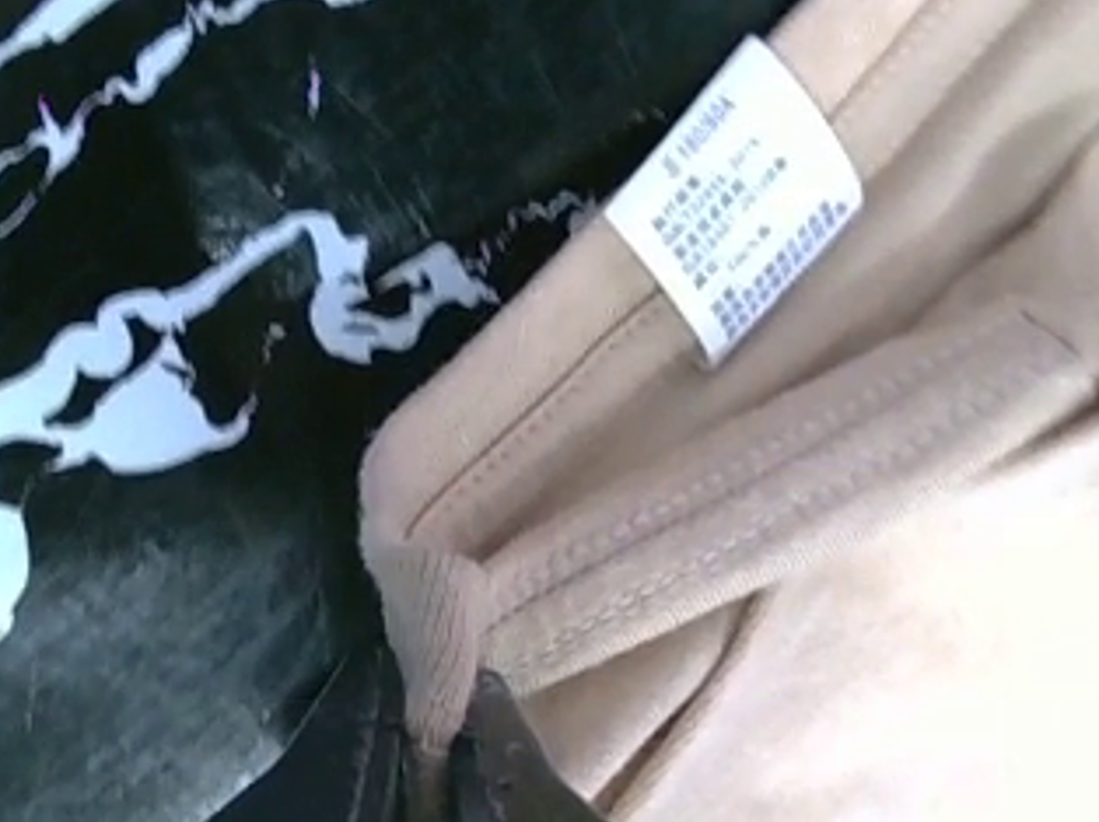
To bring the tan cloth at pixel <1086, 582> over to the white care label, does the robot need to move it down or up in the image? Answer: up
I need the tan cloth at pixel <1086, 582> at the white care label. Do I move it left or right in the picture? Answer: left
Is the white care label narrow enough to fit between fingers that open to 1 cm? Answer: no
